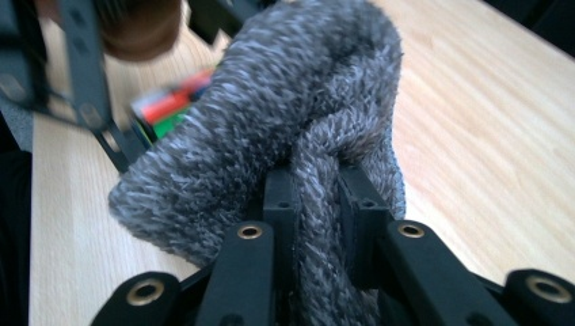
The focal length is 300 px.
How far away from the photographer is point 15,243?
0.232 meters

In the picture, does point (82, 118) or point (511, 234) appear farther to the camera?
point (511, 234)

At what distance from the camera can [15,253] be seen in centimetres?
22.8

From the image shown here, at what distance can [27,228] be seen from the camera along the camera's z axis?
0.778 ft

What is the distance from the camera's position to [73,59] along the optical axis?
0.097m

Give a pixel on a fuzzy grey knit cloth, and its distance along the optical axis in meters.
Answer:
[271,116], 0.085 meters

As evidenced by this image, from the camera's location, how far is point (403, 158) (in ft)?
0.814

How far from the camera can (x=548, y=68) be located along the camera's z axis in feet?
1.198

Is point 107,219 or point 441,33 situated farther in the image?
point 441,33

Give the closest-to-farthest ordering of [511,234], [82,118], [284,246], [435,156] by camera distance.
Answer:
[284,246] < [82,118] < [511,234] < [435,156]

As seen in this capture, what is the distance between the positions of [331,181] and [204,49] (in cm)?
26.3

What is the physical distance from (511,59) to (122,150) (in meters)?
0.452

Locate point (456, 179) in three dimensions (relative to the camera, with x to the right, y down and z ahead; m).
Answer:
(0.140, 0.013, 0.241)

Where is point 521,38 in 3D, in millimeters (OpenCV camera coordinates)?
(325, -173, 404)

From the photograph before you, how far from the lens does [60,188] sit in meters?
0.196

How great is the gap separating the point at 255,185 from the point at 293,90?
0.031 m

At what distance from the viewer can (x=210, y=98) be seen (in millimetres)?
83

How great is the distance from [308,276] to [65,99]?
0.326 ft
